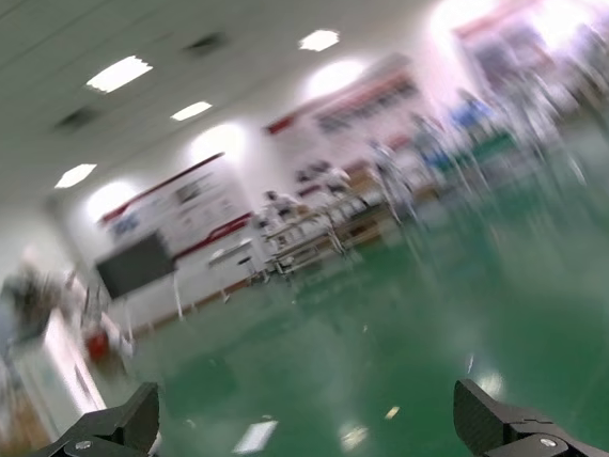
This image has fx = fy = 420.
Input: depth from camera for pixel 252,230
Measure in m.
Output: Roughly 7.880 m.
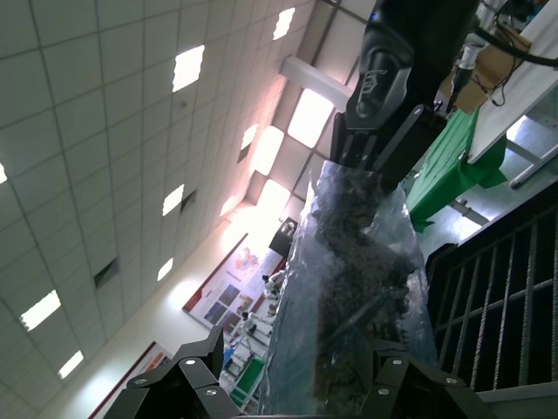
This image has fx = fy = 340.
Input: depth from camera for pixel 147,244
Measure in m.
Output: Roughly 6.599 m.
